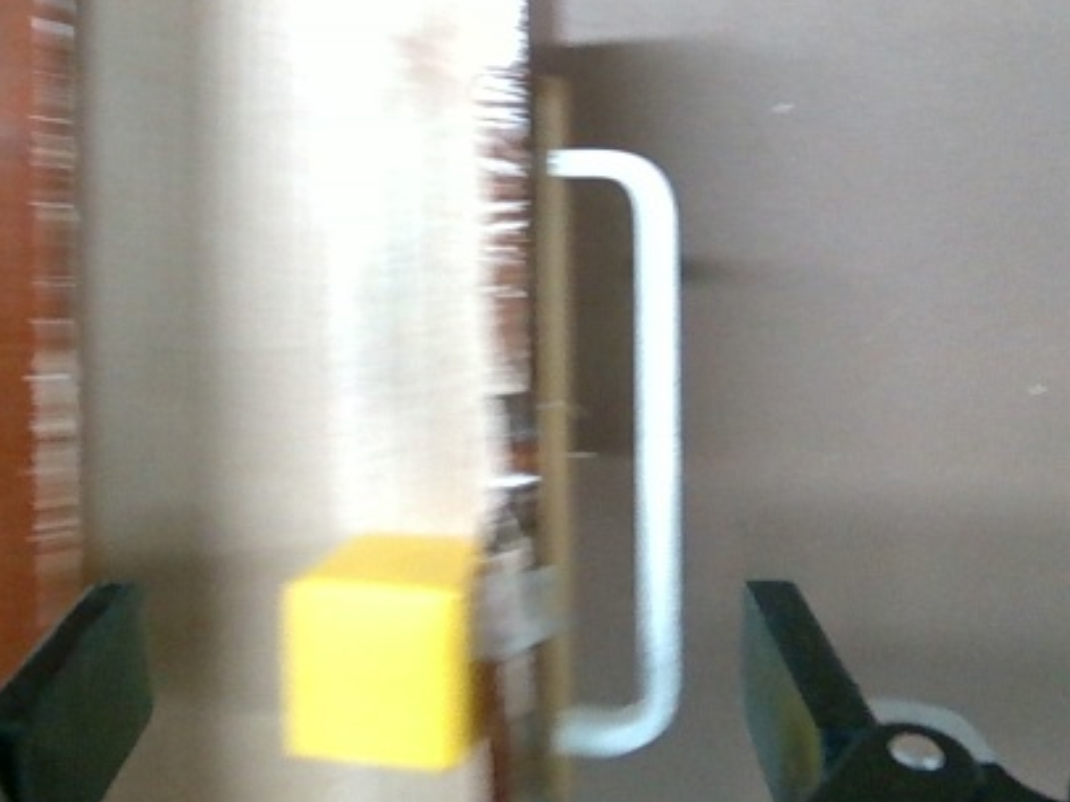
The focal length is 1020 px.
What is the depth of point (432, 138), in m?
0.316
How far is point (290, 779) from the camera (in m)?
0.320
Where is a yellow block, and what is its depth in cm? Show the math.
Position in the image: (377, 669)
Endpoints: (379, 535), (379, 763)
Apparent span = 763 - 535 = 228 px
Physical span ≈ 6.2 cm
Distance = focal length * physical span / apparent span = 1020 * 6.2 / 228 = 27.7 cm
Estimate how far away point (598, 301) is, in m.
0.423
